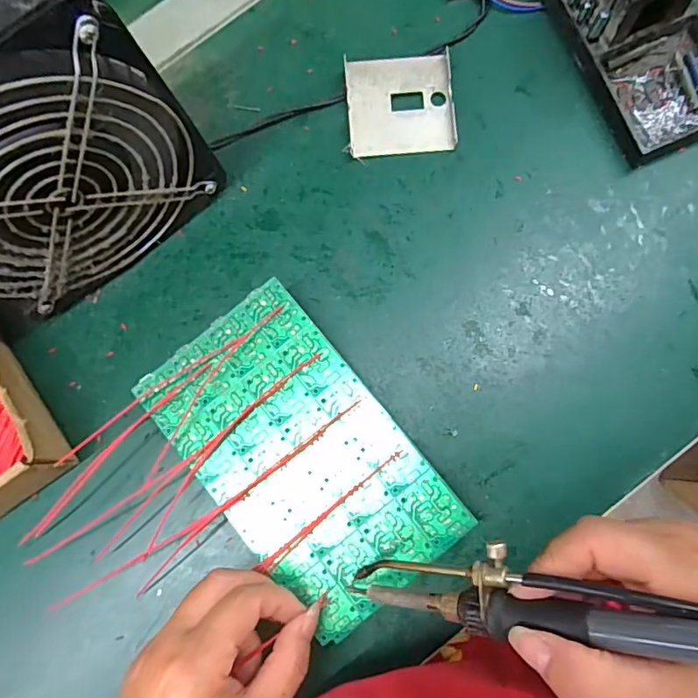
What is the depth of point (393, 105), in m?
0.337
